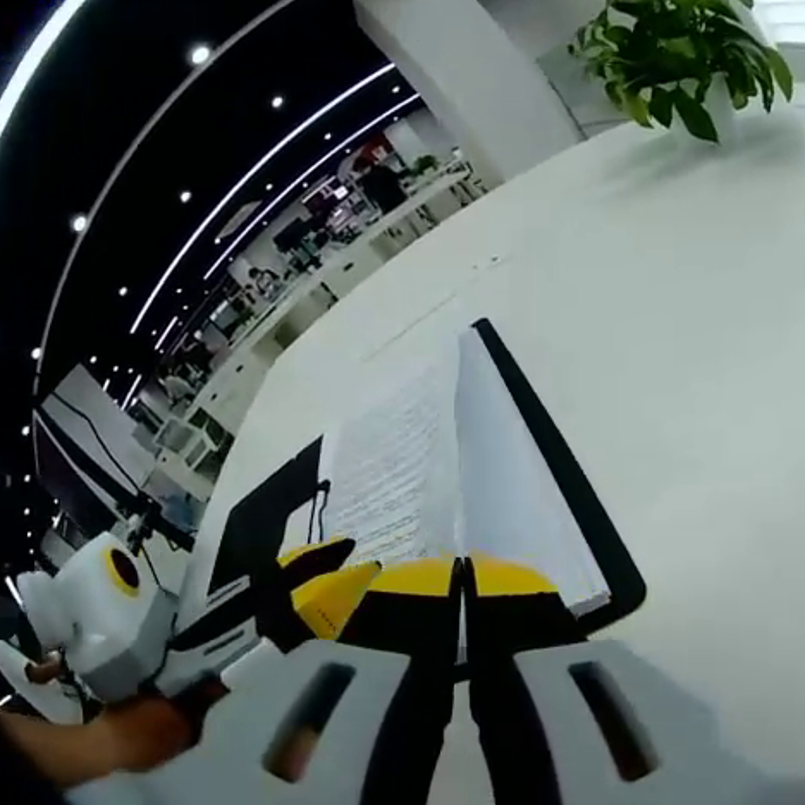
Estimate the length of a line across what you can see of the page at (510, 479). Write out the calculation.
Actual size ~ 5.5 cm
Opposite edges: (463, 504), (544, 463)
Apparent size = sqrt((544 - 463)**2 + (504 - 463)**2) = 91 px
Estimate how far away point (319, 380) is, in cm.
61.2
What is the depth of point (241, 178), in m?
3.665
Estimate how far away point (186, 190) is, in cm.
296.7
